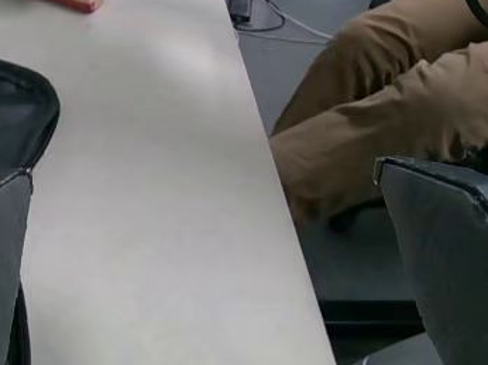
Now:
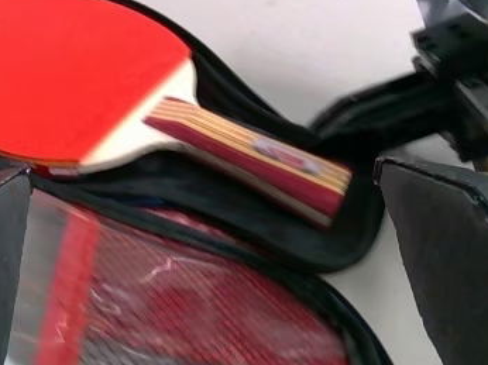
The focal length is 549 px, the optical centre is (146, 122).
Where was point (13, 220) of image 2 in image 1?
on the gripper
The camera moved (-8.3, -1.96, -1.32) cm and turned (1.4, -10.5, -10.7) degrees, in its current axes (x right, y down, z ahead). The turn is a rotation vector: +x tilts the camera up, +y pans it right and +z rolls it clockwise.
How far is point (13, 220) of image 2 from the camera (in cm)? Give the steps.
Same point in image 1: it moves with the camera, so can't triangulate
Depth ≈ 9.5 cm
